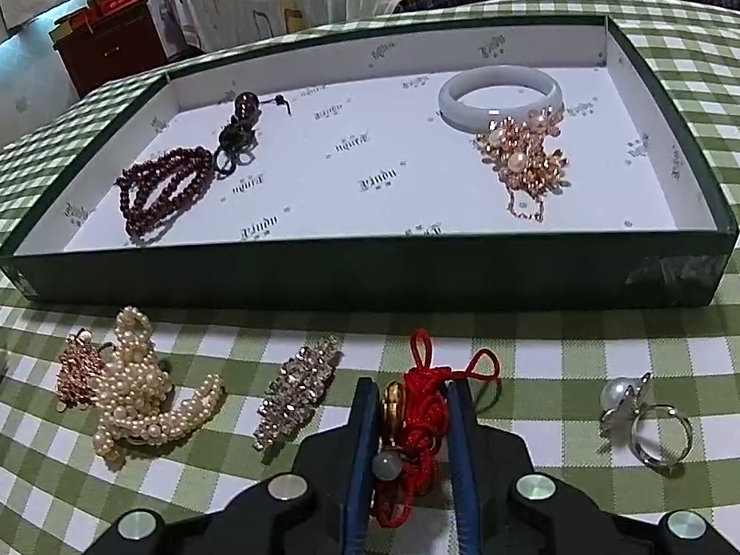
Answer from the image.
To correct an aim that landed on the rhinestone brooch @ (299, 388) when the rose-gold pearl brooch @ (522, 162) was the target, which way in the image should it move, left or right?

Right

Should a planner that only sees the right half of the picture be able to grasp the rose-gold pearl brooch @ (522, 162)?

Yes

